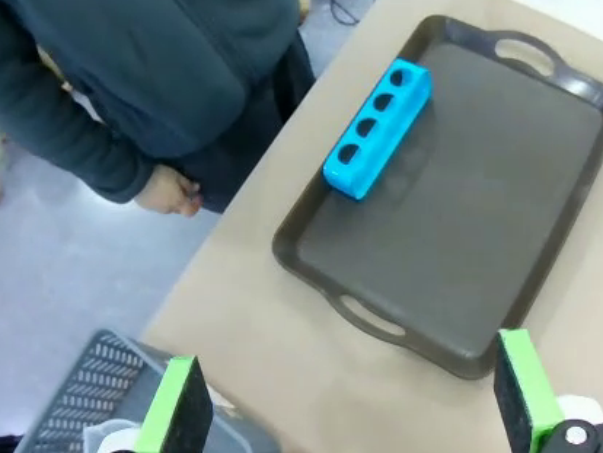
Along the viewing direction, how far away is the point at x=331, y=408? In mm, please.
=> 559 mm
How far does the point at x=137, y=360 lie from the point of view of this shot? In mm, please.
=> 604 mm
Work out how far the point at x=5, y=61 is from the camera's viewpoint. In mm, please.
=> 510 mm
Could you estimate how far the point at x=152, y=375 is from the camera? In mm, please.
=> 619 mm
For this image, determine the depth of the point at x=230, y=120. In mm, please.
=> 736 mm
